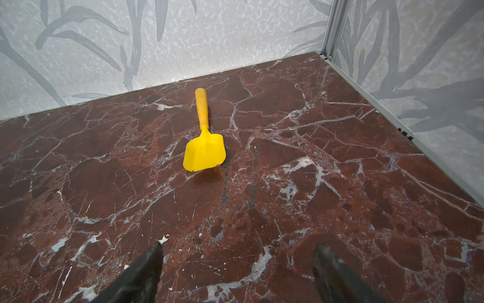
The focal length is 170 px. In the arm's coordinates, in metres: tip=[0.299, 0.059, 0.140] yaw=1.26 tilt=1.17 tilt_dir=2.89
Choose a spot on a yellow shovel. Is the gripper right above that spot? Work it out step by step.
Yellow shovel: pixel (205, 146)
Spot straight below the gripper: (251, 279)
Offset right in the image ≈ -0.069 m
Offset up in the image ≈ 0.185 m
Image right, in the arm's axes = (cos(yaw), sin(yaw)) = (cos(1.26), sin(1.26)) = (0.306, 0.952)
Image up, in the arm's axes = (-sin(yaw), cos(yaw)) = (-0.952, 0.306)
Move = offset right · image right + offset up · image up = -0.069 · (0.306, 0.952) + 0.185 · (-0.952, 0.306) = (-0.197, -0.009) m
New position = tip + move = (0.299, 0.059) + (-0.197, -0.009) = (0.102, 0.050) m
Length of the move = √((-0.197)² + (-0.009)²) = 0.197 m
Lined up (within 0.02 m)? 0.197 ≥ 0.02, so no
